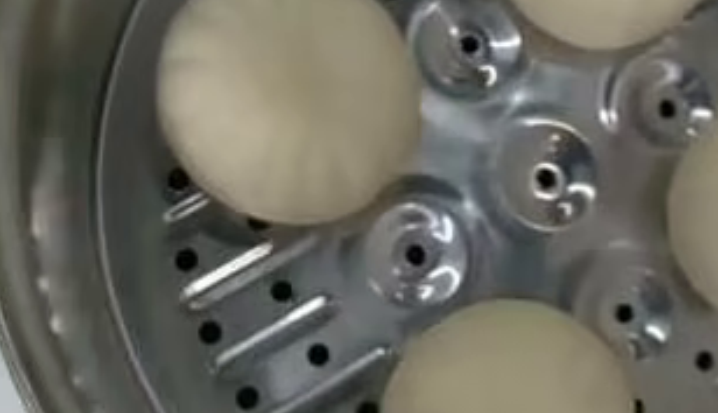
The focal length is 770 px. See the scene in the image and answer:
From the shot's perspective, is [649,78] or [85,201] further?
[649,78]

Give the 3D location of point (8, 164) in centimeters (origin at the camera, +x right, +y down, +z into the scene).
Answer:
(-7.8, -0.9, 18.6)

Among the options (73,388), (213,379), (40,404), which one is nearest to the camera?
(40,404)

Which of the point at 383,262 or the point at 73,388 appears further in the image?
the point at 383,262

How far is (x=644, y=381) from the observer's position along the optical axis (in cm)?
24.5

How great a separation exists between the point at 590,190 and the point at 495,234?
3.5 centimetres

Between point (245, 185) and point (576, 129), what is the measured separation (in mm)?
107

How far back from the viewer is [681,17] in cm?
24.5

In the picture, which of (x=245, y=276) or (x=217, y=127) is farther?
(x=245, y=276)

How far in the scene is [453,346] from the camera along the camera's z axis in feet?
0.726

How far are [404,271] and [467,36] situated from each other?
0.261ft

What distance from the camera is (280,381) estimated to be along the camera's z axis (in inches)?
9.40

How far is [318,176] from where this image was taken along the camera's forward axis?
0.715 ft

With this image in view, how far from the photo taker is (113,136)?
23.6 centimetres

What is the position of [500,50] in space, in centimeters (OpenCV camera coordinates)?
(4.7, -5.1, 25.0)

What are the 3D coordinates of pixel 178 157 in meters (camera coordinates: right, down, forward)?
(-0.050, -0.013, 0.227)

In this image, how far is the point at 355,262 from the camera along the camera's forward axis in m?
0.237

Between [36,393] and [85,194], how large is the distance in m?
0.065

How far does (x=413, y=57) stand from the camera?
9.72 inches

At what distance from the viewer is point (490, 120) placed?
24.6 centimetres

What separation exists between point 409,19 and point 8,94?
11.9 centimetres

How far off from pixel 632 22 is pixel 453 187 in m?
0.076

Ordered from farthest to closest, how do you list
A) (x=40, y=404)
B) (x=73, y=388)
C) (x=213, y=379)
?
(x=213, y=379) → (x=73, y=388) → (x=40, y=404)
